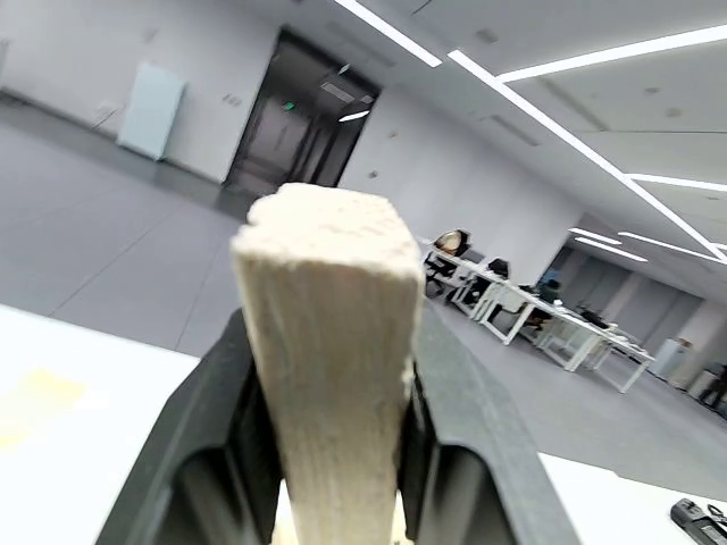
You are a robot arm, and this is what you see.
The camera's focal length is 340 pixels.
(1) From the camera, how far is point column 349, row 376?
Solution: 5.8 cm
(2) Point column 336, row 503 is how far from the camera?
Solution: 7.4 cm
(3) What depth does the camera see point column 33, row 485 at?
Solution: 24.4 cm
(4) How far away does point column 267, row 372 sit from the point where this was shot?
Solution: 5.8 cm
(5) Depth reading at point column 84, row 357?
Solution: 37.0 cm
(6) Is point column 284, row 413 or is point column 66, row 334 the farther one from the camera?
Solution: point column 66, row 334
